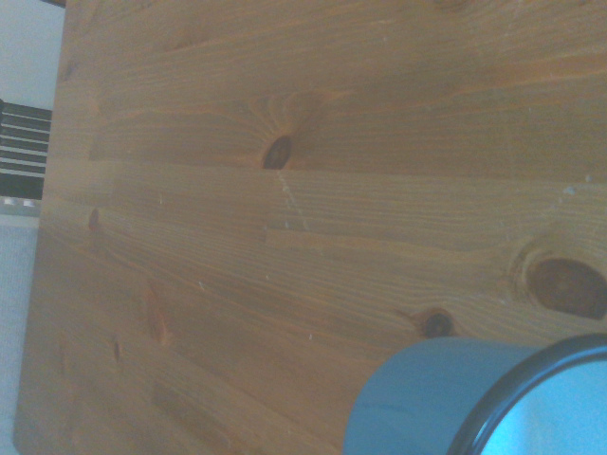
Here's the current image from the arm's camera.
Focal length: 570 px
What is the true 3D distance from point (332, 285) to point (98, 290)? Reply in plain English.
The 3D distance between point (332, 285) and point (98, 290) comes to 33.2 cm.
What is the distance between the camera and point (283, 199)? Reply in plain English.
From where the picture was taken, point (283, 199) is about 34.2 cm away.
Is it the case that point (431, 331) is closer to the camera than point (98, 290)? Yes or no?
Yes
